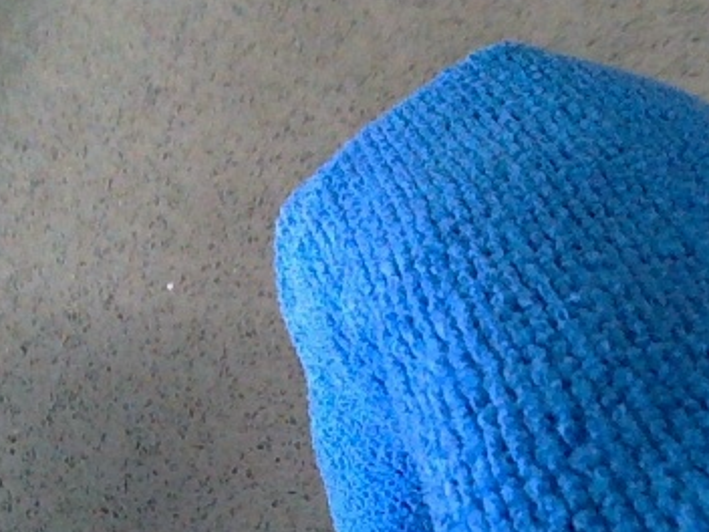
- the towel at pixel (663, 414) / pixel (244, 248) distance: 30 cm
- pixel (210, 331) behind the towel at pixel (663, 414) (depth): 29 cm
- depth reading for pixel (542, 31): 33 cm
